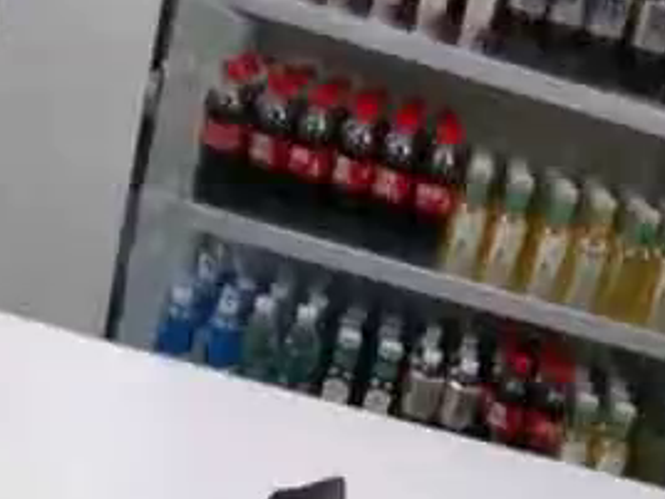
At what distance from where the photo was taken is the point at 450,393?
1385 millimetres

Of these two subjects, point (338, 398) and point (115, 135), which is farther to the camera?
point (115, 135)

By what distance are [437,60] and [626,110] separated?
31.4cm

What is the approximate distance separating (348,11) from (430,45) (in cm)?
15.0

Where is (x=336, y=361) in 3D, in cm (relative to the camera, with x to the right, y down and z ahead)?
(1.0, 19.2, 141.7)

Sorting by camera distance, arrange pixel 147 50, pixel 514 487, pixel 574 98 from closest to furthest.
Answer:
pixel 514 487 → pixel 574 98 → pixel 147 50

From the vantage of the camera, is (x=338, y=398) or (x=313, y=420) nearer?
(x=313, y=420)

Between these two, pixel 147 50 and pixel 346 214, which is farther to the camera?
pixel 147 50

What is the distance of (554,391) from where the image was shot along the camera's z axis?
1377mm

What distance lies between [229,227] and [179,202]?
3.61 inches

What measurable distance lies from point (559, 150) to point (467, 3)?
1.381 ft

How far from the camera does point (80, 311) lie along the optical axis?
2162 mm

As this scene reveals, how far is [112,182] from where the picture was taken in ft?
6.83

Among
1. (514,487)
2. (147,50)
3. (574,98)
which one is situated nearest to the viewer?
(514,487)

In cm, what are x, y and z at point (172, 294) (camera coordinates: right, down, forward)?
(-26.6, 7.9, 146.5)

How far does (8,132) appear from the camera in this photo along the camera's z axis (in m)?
2.09

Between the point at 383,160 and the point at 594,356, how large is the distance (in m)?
0.57

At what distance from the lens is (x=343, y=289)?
5.163 feet

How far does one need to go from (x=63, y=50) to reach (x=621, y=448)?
1.52 metres

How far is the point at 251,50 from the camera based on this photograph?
1.66 meters

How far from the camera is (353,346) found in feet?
4.63

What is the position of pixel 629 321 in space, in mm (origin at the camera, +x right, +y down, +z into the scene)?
(512, 124, 1354)

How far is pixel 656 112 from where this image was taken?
1277 millimetres
